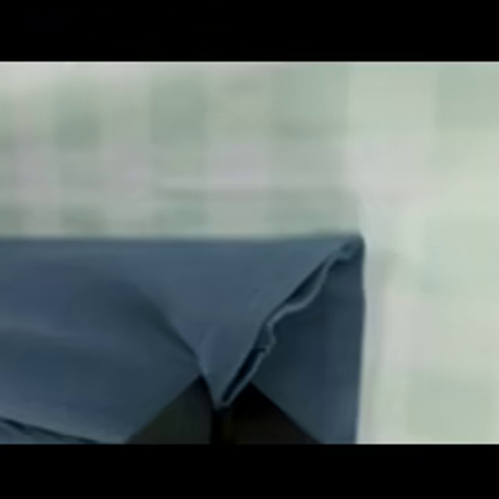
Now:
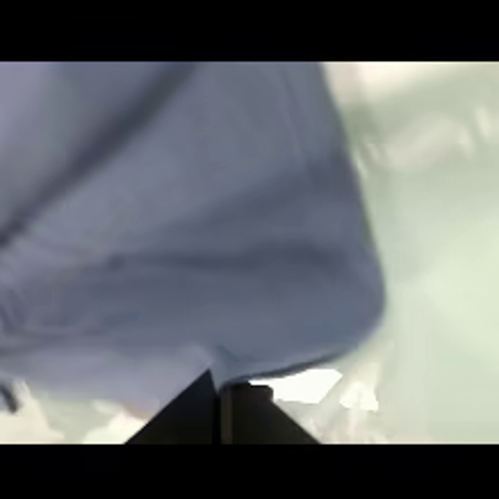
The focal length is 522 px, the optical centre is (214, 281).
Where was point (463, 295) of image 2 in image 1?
out of view
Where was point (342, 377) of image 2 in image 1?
out of view
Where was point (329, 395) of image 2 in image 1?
out of view
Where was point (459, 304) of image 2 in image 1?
out of view
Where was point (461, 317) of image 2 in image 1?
out of view
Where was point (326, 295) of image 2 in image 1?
out of view
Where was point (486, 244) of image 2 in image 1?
out of view
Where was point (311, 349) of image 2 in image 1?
out of view
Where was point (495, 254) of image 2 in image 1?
out of view
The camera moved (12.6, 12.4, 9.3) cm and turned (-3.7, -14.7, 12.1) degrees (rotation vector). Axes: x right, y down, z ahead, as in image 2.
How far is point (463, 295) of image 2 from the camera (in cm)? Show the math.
In image 1: out of view, so can't triangulate
Depth by eye ≈ 18.8 cm
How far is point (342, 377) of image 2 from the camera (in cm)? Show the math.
In image 1: out of view, so can't triangulate
Depth by eye ≈ 24.3 cm
